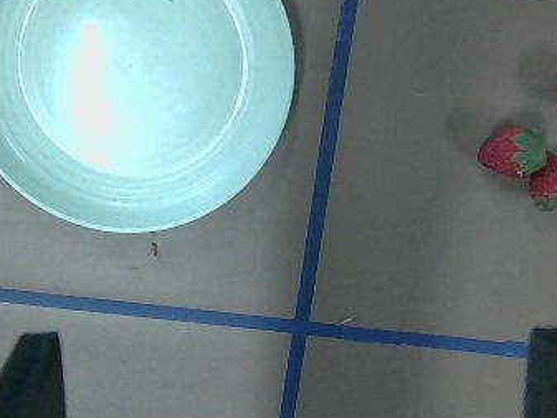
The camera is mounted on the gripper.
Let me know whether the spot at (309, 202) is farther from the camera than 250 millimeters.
yep
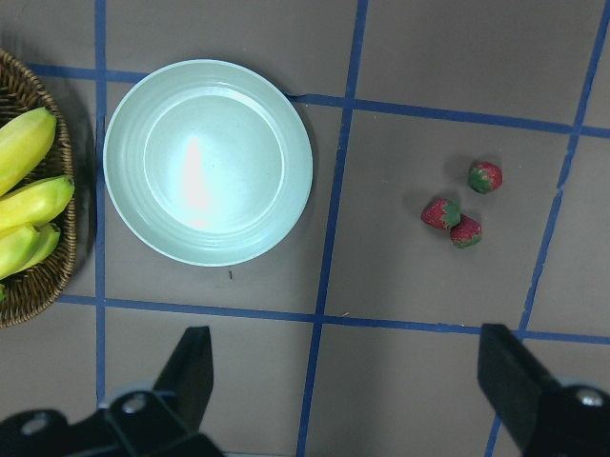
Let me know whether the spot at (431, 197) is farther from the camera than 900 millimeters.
nope
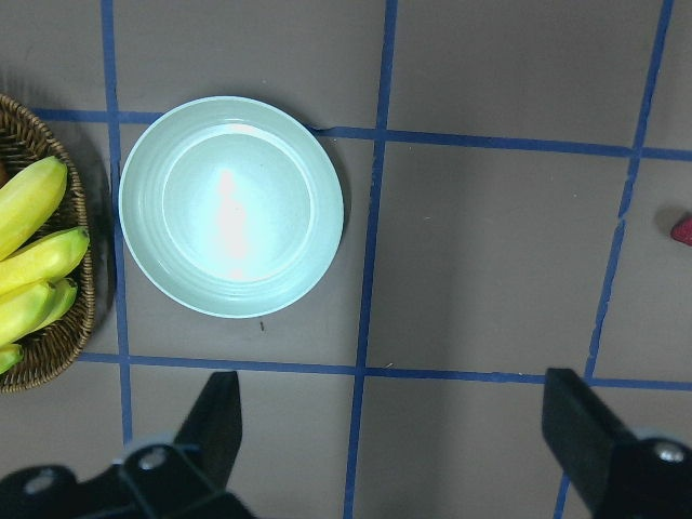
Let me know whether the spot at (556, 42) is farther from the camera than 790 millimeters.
nope
